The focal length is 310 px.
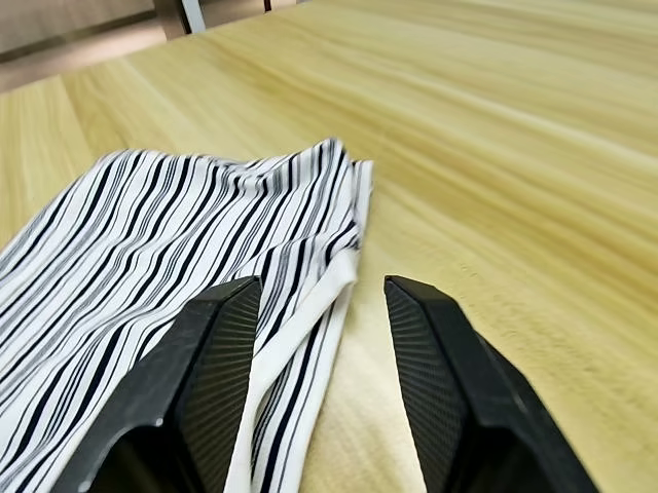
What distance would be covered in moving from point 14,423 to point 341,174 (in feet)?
0.741

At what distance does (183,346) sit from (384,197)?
0.590ft

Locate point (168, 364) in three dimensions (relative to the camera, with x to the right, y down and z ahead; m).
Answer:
(-0.030, 0.019, 0.059)

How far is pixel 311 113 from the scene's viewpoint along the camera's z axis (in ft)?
1.042

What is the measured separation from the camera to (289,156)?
0.241 meters

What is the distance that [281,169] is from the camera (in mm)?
232

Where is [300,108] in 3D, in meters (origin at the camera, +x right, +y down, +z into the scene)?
(-0.029, -0.164, 0.329)

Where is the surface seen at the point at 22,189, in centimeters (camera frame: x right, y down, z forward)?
(-27.7, -6.8, 27.9)

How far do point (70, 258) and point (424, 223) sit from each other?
0.241 meters

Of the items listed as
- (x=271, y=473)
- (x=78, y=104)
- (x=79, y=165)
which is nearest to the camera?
(x=271, y=473)

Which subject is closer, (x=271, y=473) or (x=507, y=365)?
(x=507, y=365)

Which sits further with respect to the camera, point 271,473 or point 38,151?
point 38,151

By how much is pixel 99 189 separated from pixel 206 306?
0.844 ft

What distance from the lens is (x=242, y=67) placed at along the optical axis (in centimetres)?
42.7

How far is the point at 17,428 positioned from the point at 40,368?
3.0 centimetres

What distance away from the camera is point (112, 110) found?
375 mm

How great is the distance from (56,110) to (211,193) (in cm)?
33.8

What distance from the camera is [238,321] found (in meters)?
0.081

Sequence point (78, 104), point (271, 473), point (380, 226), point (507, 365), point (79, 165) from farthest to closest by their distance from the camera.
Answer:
point (78, 104) > point (79, 165) > point (380, 226) > point (271, 473) > point (507, 365)

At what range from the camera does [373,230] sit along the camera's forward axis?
7.72 inches

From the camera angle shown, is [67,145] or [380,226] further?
[67,145]

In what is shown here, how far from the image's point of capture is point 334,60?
0.409 metres

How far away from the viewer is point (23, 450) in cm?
13.3
